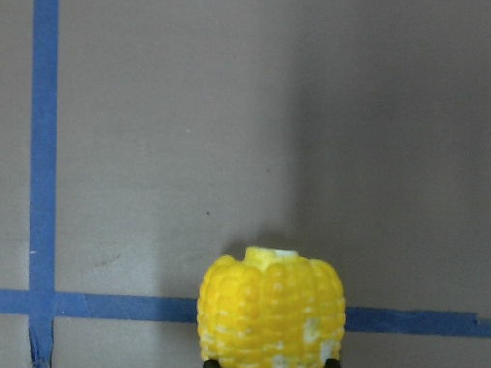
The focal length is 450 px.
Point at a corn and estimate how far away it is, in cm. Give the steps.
Pixel: (269, 307)
Endpoints: (201, 352), (338, 352)
Size in pixels = 338 - 201 = 137 px
Physical size ≈ 4.4 cm
Depth = focal length * physical size / size in pixels = 450 * 4.4 / 137 = 14.5 cm
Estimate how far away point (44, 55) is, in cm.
17.7
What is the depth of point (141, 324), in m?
0.183
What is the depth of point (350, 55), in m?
0.177
